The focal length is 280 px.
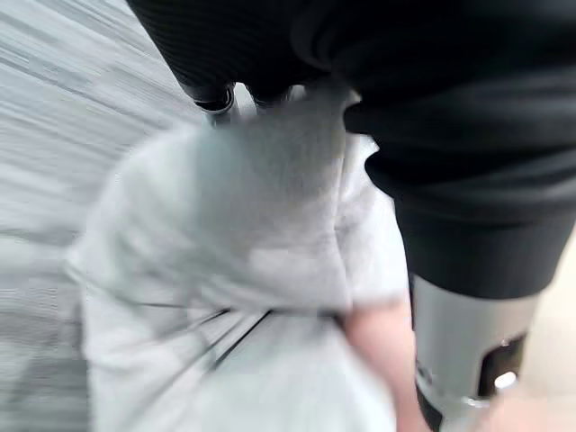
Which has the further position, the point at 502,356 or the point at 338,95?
the point at 338,95

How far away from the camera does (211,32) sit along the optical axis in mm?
71

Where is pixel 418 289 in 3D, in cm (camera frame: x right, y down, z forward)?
(3.3, 1.5, 7.5)

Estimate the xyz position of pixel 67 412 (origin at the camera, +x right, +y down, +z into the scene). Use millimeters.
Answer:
(-220, 176, 272)

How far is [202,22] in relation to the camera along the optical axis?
2.69 inches

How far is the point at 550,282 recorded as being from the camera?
6.1 cm

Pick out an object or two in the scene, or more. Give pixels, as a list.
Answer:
- cloth (225, 225)

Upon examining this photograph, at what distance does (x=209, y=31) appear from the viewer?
0.071 meters

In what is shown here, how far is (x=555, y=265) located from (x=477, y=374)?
1.31 inches

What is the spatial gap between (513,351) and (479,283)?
0.022 metres

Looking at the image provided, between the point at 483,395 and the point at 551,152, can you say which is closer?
the point at 551,152

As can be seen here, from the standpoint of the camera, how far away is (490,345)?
0.067m

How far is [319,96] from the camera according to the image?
12.2 cm

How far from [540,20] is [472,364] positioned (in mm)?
72

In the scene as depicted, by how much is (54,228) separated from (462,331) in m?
0.428

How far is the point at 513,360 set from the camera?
69 mm

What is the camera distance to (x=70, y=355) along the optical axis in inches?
11.61

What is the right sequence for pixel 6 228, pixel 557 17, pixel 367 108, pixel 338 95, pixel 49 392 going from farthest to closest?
pixel 6 228, pixel 49 392, pixel 338 95, pixel 367 108, pixel 557 17
